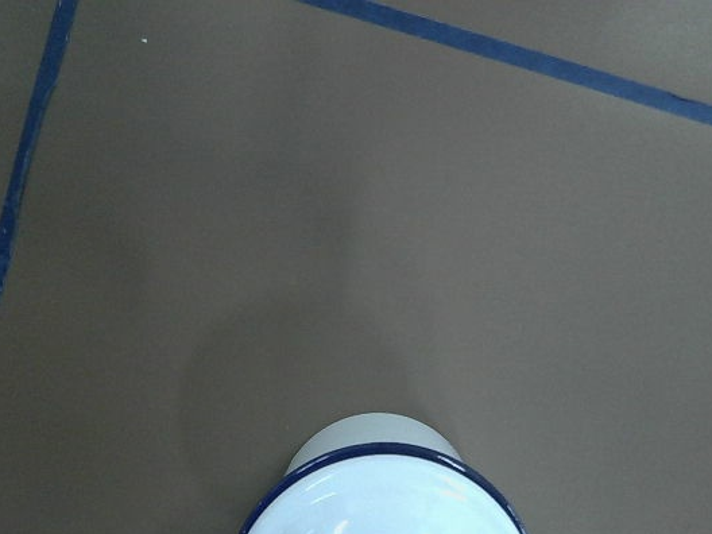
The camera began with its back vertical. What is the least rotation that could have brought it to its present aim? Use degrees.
87
